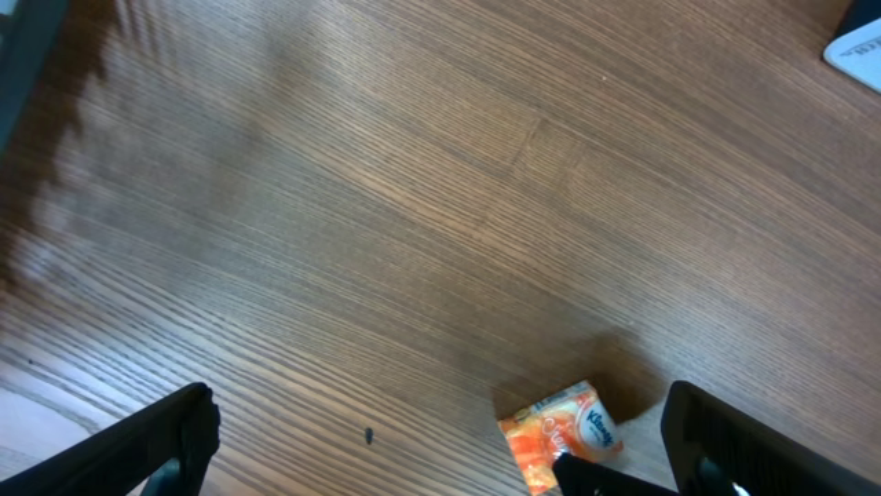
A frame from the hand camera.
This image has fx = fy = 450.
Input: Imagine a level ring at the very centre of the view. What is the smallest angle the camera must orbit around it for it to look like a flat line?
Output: ~81 deg.
